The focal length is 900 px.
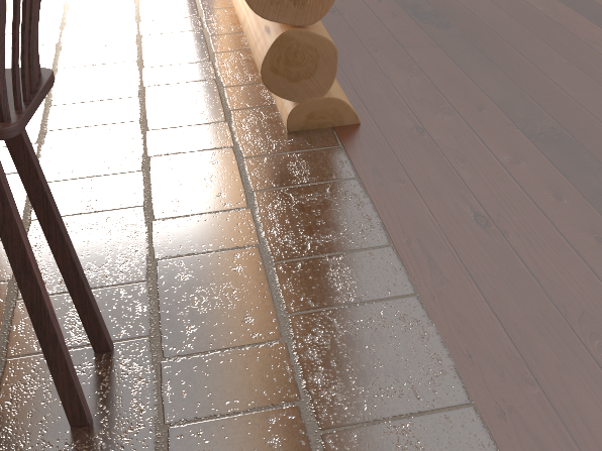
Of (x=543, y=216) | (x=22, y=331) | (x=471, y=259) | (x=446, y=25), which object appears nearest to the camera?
(x=22, y=331)

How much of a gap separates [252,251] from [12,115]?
3.99ft

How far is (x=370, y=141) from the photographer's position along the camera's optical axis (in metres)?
3.77

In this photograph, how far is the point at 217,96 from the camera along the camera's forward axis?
4300 mm

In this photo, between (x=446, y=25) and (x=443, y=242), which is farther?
(x=446, y=25)

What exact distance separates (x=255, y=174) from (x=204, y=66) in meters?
1.31

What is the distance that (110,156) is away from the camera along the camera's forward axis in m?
3.78

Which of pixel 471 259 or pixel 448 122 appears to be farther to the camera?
pixel 448 122

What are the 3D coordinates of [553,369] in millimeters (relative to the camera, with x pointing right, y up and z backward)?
(694, -398, -2447)

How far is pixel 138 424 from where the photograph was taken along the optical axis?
2372mm

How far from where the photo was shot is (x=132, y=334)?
2.71 m

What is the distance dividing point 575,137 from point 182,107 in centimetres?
179

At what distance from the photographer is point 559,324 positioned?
8.59 feet

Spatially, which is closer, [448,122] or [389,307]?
[389,307]

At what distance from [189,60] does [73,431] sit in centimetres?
278

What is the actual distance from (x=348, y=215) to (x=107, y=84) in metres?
1.83

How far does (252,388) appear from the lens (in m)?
2.46

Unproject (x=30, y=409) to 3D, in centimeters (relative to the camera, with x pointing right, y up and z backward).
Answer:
(-72, -49, -245)

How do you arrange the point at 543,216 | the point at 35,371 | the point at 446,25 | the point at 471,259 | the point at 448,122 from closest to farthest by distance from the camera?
the point at 35,371, the point at 471,259, the point at 543,216, the point at 448,122, the point at 446,25

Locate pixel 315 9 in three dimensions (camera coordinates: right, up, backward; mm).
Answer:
(60, 889, -3655)

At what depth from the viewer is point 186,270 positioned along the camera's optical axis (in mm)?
2989

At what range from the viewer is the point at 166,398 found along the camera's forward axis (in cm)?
245

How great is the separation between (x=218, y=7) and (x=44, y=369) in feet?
11.4
